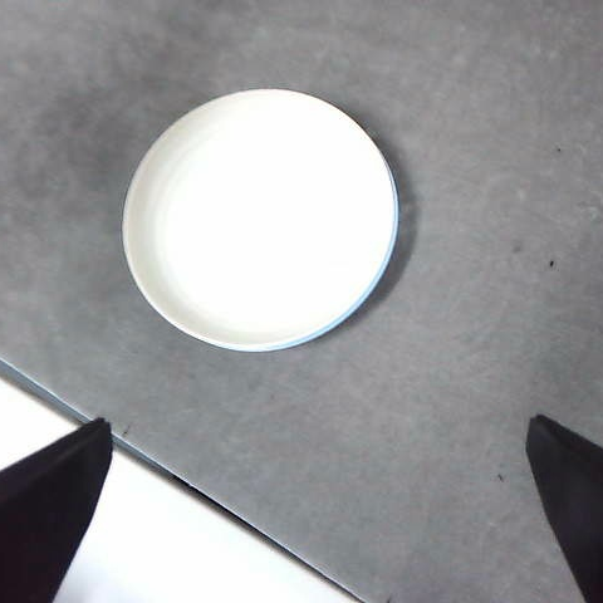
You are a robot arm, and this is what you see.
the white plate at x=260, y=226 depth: 17.4 inches
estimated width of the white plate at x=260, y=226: 8.0 inches
